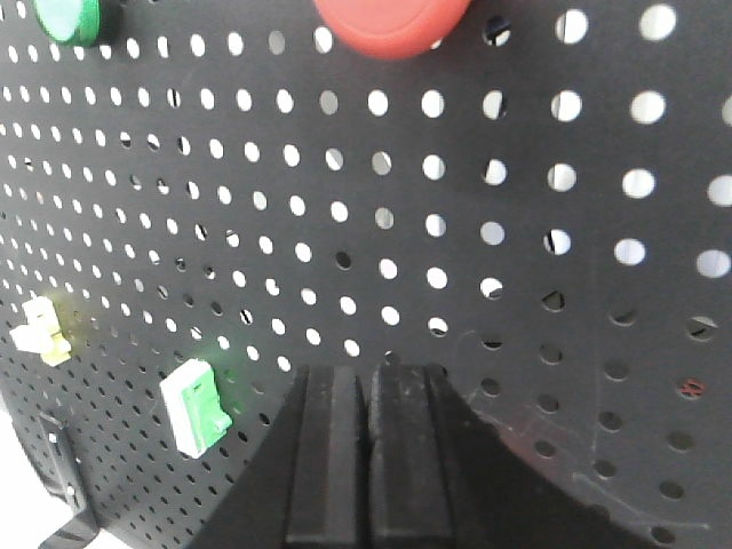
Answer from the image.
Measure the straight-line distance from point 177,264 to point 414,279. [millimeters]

112

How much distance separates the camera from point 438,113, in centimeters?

14.6

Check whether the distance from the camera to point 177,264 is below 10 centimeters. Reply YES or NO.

NO

